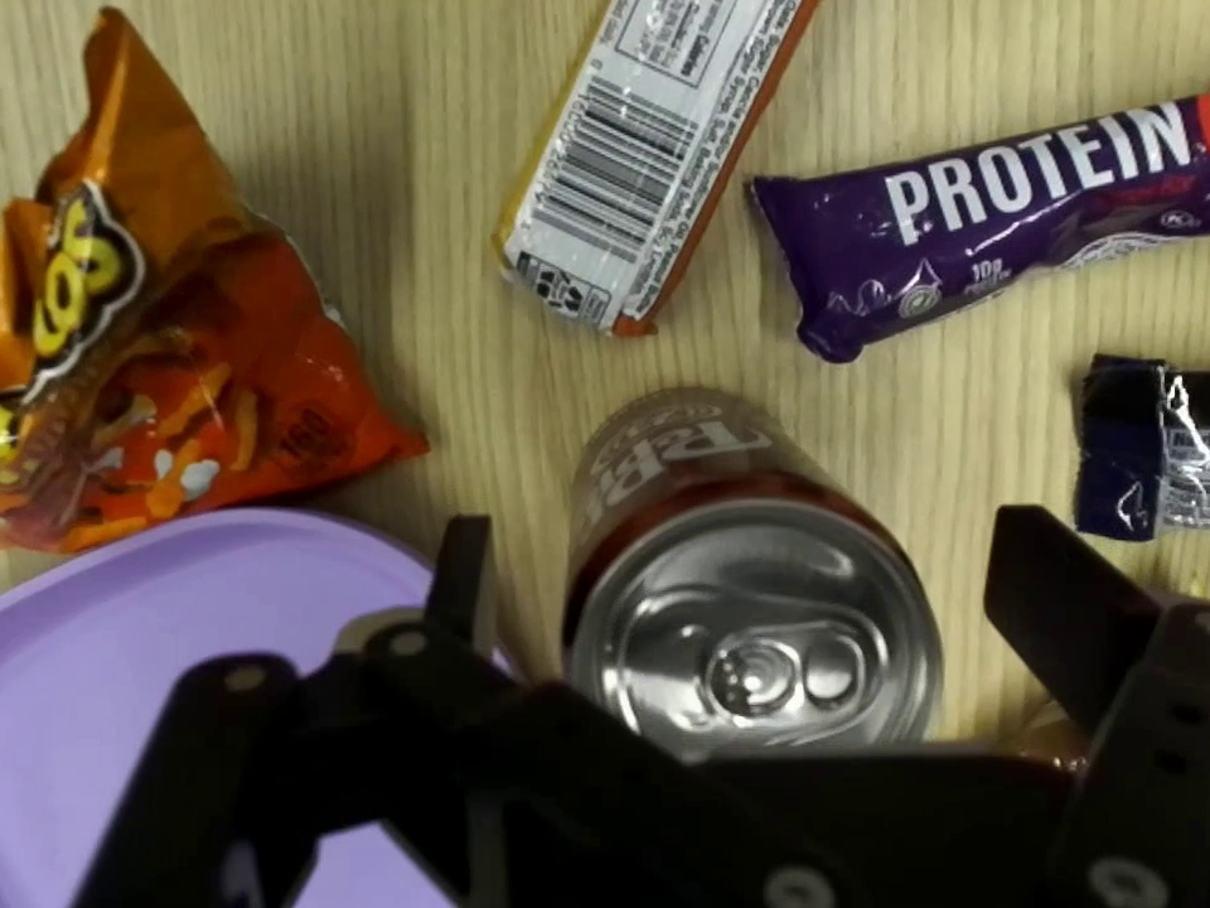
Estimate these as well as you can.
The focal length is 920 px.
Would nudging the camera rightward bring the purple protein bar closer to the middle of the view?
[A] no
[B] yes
B

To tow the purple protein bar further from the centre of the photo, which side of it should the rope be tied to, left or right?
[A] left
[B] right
B

